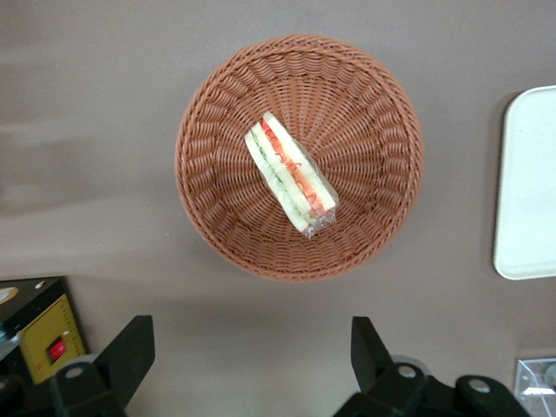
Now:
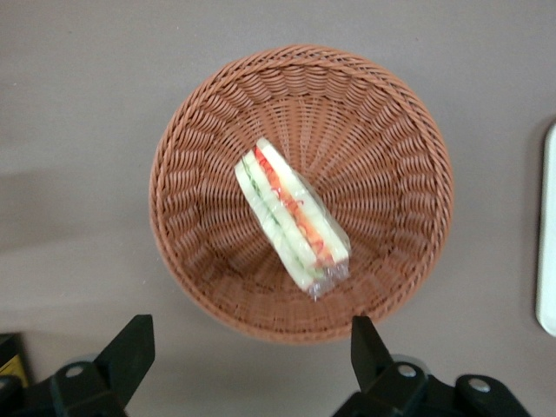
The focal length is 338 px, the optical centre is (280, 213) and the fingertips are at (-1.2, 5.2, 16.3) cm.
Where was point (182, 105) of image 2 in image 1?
[202, 84]
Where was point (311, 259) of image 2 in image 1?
[307, 208]
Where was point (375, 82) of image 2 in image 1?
[361, 66]
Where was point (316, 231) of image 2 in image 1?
[311, 186]
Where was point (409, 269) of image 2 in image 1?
[387, 221]
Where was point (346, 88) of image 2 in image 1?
[337, 70]
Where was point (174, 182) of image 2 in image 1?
[195, 148]
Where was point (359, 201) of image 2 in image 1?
[347, 166]
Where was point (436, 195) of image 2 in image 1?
[409, 160]
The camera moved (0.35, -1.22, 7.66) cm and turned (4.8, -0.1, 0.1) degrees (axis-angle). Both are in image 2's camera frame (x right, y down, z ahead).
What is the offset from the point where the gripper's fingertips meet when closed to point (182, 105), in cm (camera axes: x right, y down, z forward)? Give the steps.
In image 1: (202, 84)
Lens distortion: small
With the camera's turn undone = (202, 84) rotated by (-4.8, 0.1, -0.1) degrees = (205, 116)
Parallax in x = 205 - 182 = 23 px
Pixels from centre = 205 - 280 = -75 px
Depth = (focal length * move right - pixels from centre * move ahead) / parallax = (338 * 0.35 - (-75) * 7.66) / 23 = (118.3 - (-574.5)) / 23 = 692.8 / 23 = 30.1 cm
Right of the camera = (x - centre x) * depth / focal length = (182 - 280) * 30.1 / 338 = -8.7 cm
Down from the camera = (y - centre y) * depth / focal length = (105 - 213) * 30.1 / 338 = -9.6 cm
Offset = (right, down, depth) - fingertips = (-8.7, -9.6, 30.1) - (-1.2, 5.2, 16.3) = (-7.5, -14.8, 13.8) cm
Between the fingers? no
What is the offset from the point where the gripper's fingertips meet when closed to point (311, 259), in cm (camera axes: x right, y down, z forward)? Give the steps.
In image 1: (307, 208)
Lens distortion: small
With the camera's turn undone = (307, 208) rotated by (-4.8, 0.1, -0.1) degrees = (308, 236)
Parallax in y = 236 - 259 = -23 px
Pixels from centre = 236 - 213 = 23 px
Depth = (focal length * move down - pixels from centre * move ahead) / parallax = (338 * (-1.22) - 23 * 7.66) / (-23) = (-412.36 - 176.18) / (-23) = -588.54 / (-23) = 25.6 cm
Right of the camera = (x - centre x) * depth / focal length = (311 - 280) * 25.6 / 338 = 2.3 cm
Down from the camera = (y - centre y) * depth / focal length = (259 - 213) * 25.6 / 338 = 3.5 cm
Offset = (right, down, depth) - fingertips = (2.3, 3.5, 25.6) - (-1.2, 5.2, 16.3) = (3.5, -1.7, 9.3) cm
Between the fingers? no
